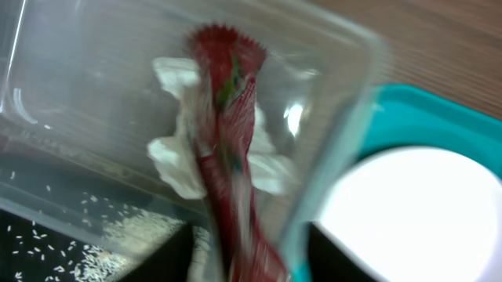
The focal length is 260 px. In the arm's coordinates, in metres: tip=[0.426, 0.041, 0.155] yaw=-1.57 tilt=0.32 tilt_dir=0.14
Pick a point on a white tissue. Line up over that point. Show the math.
White tissue: at (171, 156)
Where the gripper would land: (258, 160)
Offset right in the picture ≈ -0.071 m
Offset up in the picture ≈ 0.005 m
Picture right, in the arm's axes = (cos(yaw), sin(yaw)) = (cos(-1.57), sin(-1.57)) = (0.001, -1.000)
Picture up, in the arm's axes = (-sin(yaw), cos(yaw)) = (1.000, 0.001)
Move = offset right · picture right + offset up · picture up = -0.071 · (0.001, -1.000) + 0.005 · (1.000, 0.001) = (0.005, 0.071) m
Goal = tip + move = (0.426, 0.041) + (0.005, 0.071) = (0.431, 0.112) m
Length of the move = √(0.005² + 0.071²) = 0.071 m
Lined up before the move (within 0.02 m)? 0.071 ≥ 0.02, so no
